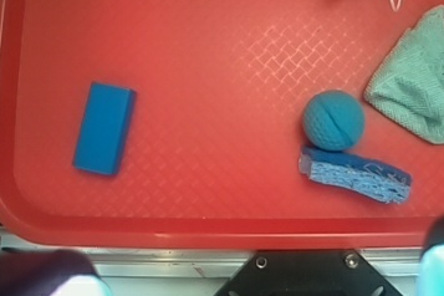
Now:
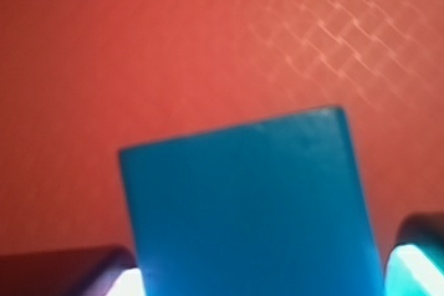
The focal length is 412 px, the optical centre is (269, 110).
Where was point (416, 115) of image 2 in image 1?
[254, 71]
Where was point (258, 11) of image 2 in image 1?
[183, 21]
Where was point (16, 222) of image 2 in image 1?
[61, 116]
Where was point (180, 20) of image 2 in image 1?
[148, 24]
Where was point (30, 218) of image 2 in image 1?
[68, 114]
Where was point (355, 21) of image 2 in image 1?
[228, 27]
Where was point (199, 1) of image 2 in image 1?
[157, 16]
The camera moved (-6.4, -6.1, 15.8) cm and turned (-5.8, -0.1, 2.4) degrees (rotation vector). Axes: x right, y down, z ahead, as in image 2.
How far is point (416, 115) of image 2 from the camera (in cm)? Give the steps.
Match in image 1: (254, 71)
Lens distortion: small
Without the rotation = (254, 71) rotated by (5.8, 0.1, -2.4) degrees = (252, 29)
Shift in x = 252 - 416 = -164 px
Pixels from centre = 252 - 269 = -17 px
Depth = (focal length * move right - pixels from centre * move ahead) / shift = (412 * (-6.4) - (-17) * 15.8) / (-164) = (-2636.8 - (-268.6)) / (-164) = -2368.2 / (-164) = 14.4 cm
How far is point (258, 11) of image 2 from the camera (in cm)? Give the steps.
Match in image 1: (183, 21)
Lens distortion: small
Without the rotation = (183, 21) rotated by (5.8, 0.1, -2.4) degrees = (177, -20)
Shift in x = 177 - 258 = -81 px
Pixels from centre = 177 - 269 = -92 px
Depth = (focal length * move right - pixels from centre * move ahead) / shift = (412 * (-6.4) - (-92) * 15.8) / (-81) = (-2636.8 - (-1453.6)) / (-81) = -1183.2 / (-81) = 14.6 cm
